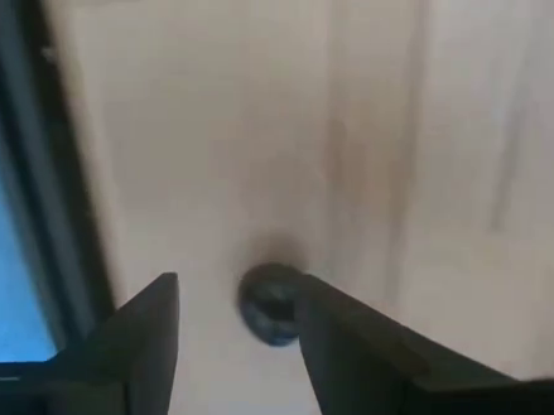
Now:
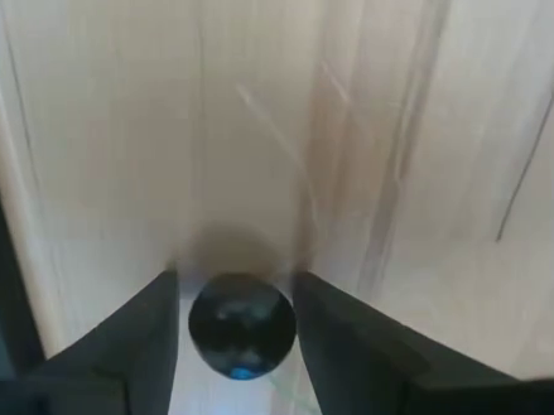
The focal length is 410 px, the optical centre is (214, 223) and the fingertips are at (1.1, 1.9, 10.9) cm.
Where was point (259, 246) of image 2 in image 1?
[297, 245]
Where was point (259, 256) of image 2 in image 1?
[298, 253]
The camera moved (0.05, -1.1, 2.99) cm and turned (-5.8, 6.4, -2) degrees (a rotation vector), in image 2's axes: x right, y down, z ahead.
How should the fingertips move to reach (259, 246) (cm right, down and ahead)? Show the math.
In image 1: (297, 245)
Lens distortion: small
Without the rotation = (297, 245) rotated by (5.8, -6.4, 2) degrees = (250, 205)
Shift in y = 205 − 246 = -41 px
Pixels from centre = 205 − 223 = -18 px
Depth = (focal length × move down − pixels from centre × move ahead) ÷ shift = (410 × (-1.1) − (-18) × 2.99) ÷ (-41) = (-451 − (-53.82)) ÷ (-41) = -397.18 ÷ (-41) = 9.7 cm
Right of the camera = (x − centre x) × depth ÷ focal length = (259 − 214) × 9.7 ÷ 410 = 1.1 cm
Down from the camera = (y − centre y) × depth ÷ focal length = (246 − 223) × 9.7 ÷ 410 = 0.5 cm
Offset = (right, down, depth) − fingertips = (1.1, 0.5, 9.7) − (1.1, 1.9, 10.9) = (0.0, -1.4, -1.2) cm
Between the fingers? maybe
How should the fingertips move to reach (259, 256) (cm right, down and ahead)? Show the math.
In image 1: (298, 253)
Lens distortion: small
Without the rotation = (298, 253) rotated by (5.8, -6.4, 2) degrees = (251, 213)
Shift in y = 213 − 256 = -43 px
Pixels from centre = 213 − 223 = -10 px
Depth = (focal length × move down − pixels from centre × move ahead) ÷ shift = (410 × (-1.1) − (-10) × 2.99) ÷ (-43) = (-451 − (-29.9)) ÷ (-43) = -421.1 ÷ (-43) = 9.8 cm
Right of the camera = (x − centre x) × depth ÷ focal length = (259 − 214) × 9.8 ÷ 410 = 1.1 cm
Down from the camera = (y − centre y) × depth ÷ focal length = (256 − 223) × 9.8 ÷ 410 = 0.8 cm
Offset = (right, down, depth) − fingertips = (1.1, 0.8, 9.8) − (1.1, 1.9, 10.9) = (0.0, -1.1, -1.1) cm
Between the fingers? maybe
